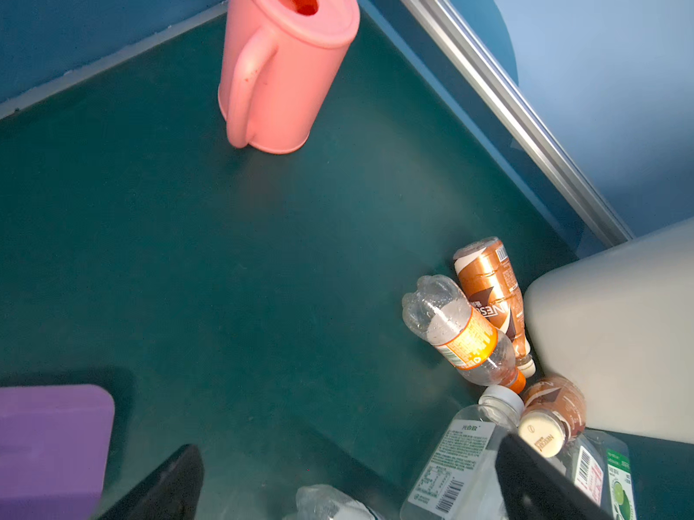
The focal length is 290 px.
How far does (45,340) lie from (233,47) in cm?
23.0

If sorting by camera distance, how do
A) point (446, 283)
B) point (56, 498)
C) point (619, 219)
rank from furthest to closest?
point (619, 219)
point (446, 283)
point (56, 498)

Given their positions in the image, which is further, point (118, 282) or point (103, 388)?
point (118, 282)

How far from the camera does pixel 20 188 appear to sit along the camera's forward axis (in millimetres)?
202

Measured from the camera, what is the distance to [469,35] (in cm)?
40.1

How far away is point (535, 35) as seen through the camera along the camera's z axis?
0.391 m

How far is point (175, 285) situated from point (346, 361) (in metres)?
0.158

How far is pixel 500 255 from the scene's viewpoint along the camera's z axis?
32.8 centimetres

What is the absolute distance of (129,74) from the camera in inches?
10.36

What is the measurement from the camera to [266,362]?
0.237m

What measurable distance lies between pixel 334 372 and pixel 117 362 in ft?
0.537

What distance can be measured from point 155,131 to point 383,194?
0.235 m

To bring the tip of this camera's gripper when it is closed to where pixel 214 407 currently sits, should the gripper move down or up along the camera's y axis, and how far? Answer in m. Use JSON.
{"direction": "down", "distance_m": 0.046}

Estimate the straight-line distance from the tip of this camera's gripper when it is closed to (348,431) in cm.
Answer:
18.1

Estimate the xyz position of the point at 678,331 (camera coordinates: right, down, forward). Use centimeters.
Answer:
(30.9, 6.2, 26.7)

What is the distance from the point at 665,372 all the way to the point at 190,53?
1.802 ft

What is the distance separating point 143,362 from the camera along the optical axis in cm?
20.0

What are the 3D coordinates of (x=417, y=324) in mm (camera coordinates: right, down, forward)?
(69, 60, 279)

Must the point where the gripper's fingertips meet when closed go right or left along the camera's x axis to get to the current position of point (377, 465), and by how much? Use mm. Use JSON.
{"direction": "right", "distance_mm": 29}

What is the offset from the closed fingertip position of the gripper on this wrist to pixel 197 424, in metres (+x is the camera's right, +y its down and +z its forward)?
(-0.107, 0.054, 0.112)

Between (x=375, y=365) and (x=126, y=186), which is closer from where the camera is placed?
(x=126, y=186)

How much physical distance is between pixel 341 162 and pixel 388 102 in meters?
0.143

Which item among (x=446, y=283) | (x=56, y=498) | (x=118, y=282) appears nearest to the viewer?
(x=56, y=498)

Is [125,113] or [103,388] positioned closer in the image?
[103,388]

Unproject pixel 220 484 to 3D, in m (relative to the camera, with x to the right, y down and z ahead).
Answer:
(-0.090, 0.149, 0.196)

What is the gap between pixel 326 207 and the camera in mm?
315

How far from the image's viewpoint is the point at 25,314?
0.594 ft
